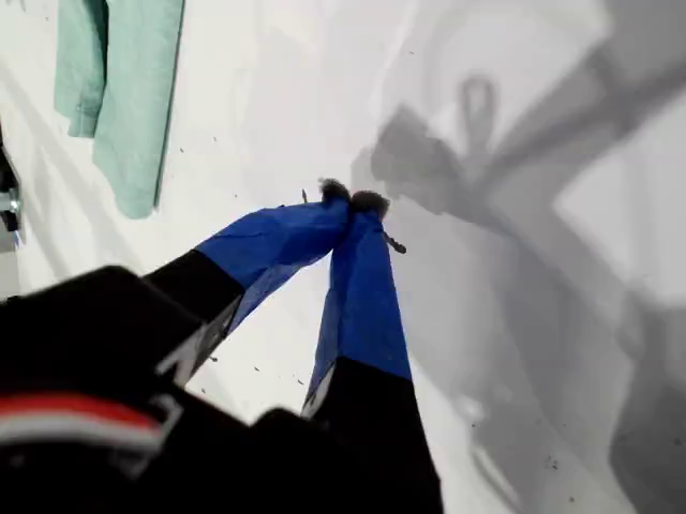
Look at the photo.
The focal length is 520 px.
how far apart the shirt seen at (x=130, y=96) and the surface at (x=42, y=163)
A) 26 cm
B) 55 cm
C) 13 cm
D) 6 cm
A) 26 cm
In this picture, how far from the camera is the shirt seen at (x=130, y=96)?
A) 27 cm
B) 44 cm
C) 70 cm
A) 27 cm
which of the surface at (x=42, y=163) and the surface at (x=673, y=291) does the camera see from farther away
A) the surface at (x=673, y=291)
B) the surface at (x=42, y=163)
B) the surface at (x=42, y=163)
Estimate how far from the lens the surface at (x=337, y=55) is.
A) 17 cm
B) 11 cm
A) 17 cm
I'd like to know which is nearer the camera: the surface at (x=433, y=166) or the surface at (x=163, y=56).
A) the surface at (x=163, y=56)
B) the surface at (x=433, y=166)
B) the surface at (x=433, y=166)
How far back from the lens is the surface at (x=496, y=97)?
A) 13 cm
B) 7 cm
A) 13 cm
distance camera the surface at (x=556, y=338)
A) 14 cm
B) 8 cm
A) 14 cm
